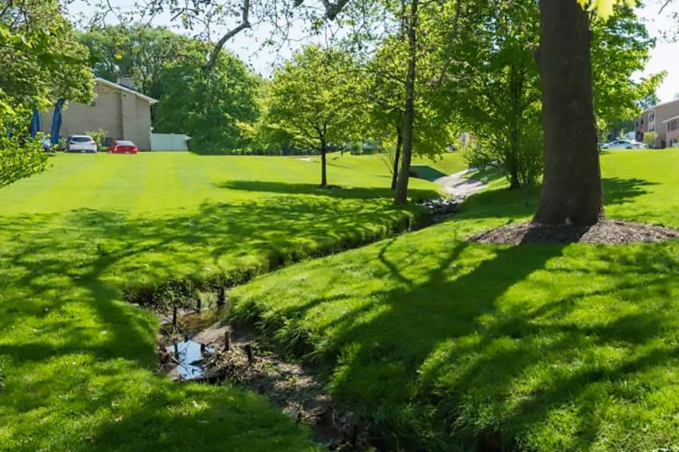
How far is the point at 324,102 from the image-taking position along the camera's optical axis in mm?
25317

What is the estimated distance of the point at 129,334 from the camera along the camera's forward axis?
6.89 meters

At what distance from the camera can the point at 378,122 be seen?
24.1 m

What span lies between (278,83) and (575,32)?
1926 centimetres

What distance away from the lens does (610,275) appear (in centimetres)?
706

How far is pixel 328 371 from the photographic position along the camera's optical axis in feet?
19.4

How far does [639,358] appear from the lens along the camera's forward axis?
4.63 metres

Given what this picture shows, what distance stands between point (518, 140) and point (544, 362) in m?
13.5

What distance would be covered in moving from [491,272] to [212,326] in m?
4.08

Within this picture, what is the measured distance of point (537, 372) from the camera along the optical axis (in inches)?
183

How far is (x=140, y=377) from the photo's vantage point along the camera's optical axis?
553 cm

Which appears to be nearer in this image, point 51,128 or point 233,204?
point 233,204

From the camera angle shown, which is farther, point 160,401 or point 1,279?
point 1,279

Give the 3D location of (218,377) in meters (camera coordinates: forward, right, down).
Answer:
(6.08, -1.33, 1.66)

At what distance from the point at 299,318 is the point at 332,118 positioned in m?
20.5

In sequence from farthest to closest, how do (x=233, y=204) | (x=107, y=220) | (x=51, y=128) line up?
1. (x=51, y=128)
2. (x=233, y=204)
3. (x=107, y=220)

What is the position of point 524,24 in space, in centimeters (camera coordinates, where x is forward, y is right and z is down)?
(1502, 503, -547)

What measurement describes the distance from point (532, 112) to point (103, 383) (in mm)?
19793

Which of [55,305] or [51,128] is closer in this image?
[55,305]

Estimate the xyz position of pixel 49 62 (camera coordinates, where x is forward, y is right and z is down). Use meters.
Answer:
(5.66, -2.96, -1.67)

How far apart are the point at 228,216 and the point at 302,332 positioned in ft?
31.0

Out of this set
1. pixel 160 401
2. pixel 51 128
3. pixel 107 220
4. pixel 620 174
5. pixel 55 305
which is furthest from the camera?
pixel 51 128

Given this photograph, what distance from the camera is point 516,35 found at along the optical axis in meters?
18.3
